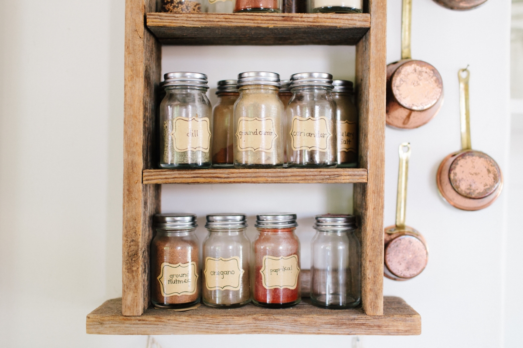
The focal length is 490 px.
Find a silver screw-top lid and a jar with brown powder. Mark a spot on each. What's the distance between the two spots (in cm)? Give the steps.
Silver screw-top lid: pixel (185, 79), depth: about 52.9 cm
Jar with brown powder: pixel (174, 262), depth: about 52.5 cm
Offset across the image: about 19.6 cm
Depth offset = 52.9 - 52.5 = 0.4 cm
Total distance = sqrt(offset across the image^2 + depth offset^2) = sqrt(19.6^2 + 0.4^2) = 19.6 cm
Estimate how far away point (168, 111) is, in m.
0.531
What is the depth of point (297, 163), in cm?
52.1
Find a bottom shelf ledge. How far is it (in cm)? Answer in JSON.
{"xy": [256, 319], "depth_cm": 51.3}
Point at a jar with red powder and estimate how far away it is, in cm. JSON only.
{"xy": [276, 262], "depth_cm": 52.3}
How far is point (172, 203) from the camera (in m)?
0.603
